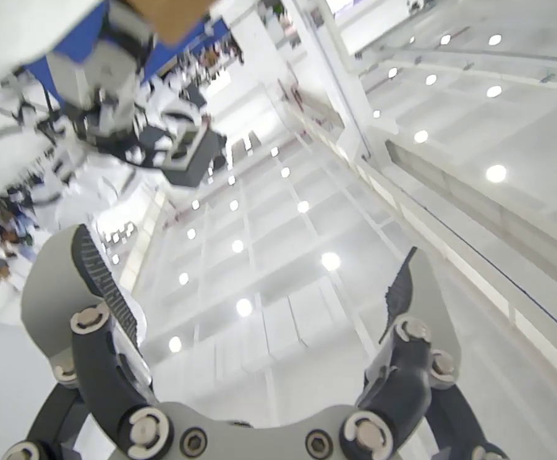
Checking: how far is the spot at pixel (20, 84) from my camera right now?
In this image, the depth of the spot at pixel (20, 84) is roughly 262cm.
Camera-to-spot at pixel (548, 439) range?
Looking through the camera, the spot at pixel (548, 439) is about 365cm away.
what is distance of the spot at pixel (512, 279) to the camera
From the lens, the spot at pixel (512, 279) is about 440cm away.
